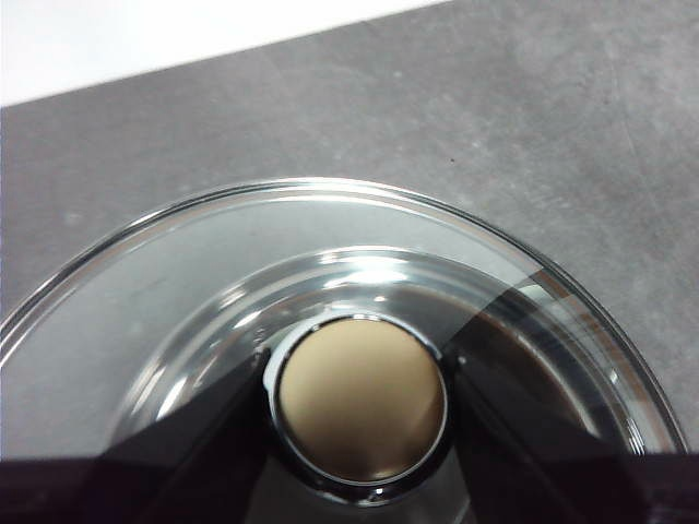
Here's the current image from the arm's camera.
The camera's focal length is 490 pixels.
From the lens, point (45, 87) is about 53.9 cm away.
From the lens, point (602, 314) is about 17.6 cm away.
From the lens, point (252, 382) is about 11.3 cm away.
